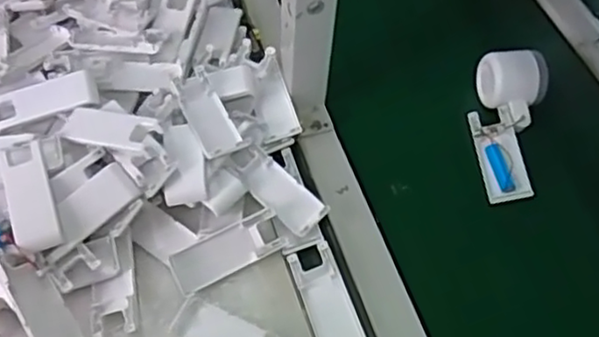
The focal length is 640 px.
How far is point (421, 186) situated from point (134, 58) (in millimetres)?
375

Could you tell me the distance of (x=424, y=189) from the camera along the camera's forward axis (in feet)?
2.622

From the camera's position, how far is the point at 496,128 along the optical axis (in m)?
0.664

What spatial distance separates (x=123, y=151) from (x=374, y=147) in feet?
1.043

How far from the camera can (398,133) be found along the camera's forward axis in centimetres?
76.6

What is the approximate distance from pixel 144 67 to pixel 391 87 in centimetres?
27.6

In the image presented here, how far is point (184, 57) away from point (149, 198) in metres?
0.168

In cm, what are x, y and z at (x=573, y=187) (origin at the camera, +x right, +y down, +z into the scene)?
(32.2, 2.2, 78.8)

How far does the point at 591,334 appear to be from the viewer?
79.6cm

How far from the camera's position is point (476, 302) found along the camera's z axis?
81.9 centimetres

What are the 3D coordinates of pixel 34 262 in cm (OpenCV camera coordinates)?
(-22.3, 7.9, 52.7)

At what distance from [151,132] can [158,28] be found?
15.6cm

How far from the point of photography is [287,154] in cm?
63.3

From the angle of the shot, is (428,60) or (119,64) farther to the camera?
(428,60)

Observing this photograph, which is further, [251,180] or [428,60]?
[428,60]

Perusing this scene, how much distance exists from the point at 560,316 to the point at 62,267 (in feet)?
1.928

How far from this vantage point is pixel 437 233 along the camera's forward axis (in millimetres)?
814

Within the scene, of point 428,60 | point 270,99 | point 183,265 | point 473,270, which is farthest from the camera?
point 473,270

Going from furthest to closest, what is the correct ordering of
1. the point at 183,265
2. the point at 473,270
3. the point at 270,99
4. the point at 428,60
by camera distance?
1. the point at 473,270
2. the point at 428,60
3. the point at 270,99
4. the point at 183,265

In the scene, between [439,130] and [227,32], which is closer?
[227,32]

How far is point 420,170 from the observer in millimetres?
790

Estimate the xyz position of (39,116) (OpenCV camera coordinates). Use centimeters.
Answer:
(-25.1, -5.0, 60.4)

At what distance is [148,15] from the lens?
0.685 m
